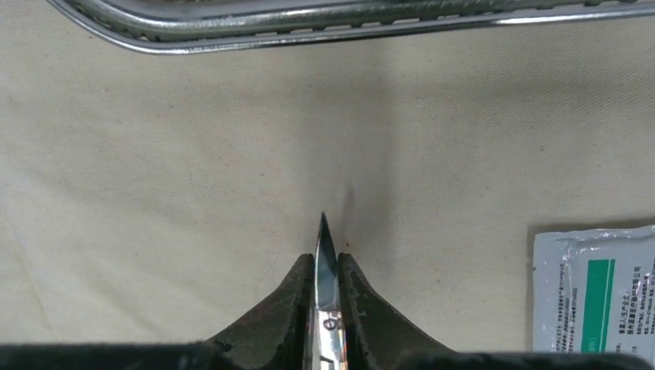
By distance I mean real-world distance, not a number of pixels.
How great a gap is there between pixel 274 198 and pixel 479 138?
6.9 cm

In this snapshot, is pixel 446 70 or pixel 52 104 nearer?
pixel 446 70

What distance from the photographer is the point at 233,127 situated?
0.140 metres

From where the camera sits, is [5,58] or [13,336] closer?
[5,58]

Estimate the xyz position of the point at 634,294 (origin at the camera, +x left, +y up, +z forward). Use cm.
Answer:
(-10.1, -3.6, 13.6)

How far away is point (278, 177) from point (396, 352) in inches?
3.40

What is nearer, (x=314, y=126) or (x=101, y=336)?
(x=314, y=126)

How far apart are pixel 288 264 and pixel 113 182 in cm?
6.9

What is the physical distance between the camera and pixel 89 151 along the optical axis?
152 mm

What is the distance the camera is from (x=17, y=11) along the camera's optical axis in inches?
5.38

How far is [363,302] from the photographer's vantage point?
3.82 inches

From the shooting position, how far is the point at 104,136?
0.149 metres

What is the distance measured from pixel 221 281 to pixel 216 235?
0.068 feet

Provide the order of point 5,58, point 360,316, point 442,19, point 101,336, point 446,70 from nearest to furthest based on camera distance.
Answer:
point 442,19 < point 360,316 < point 446,70 < point 5,58 < point 101,336

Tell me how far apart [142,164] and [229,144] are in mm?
34

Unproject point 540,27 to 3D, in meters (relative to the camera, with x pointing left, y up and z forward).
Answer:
(-0.057, 0.042, 0.114)

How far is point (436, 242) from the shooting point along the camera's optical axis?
0.144 m

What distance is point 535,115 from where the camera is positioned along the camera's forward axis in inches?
4.84

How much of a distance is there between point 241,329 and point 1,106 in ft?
0.427

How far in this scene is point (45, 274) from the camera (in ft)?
0.587

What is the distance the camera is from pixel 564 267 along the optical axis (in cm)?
13.8

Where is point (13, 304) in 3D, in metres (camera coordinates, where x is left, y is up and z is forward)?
(0.139, -0.053, 0.190)

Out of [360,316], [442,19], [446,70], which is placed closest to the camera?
[442,19]
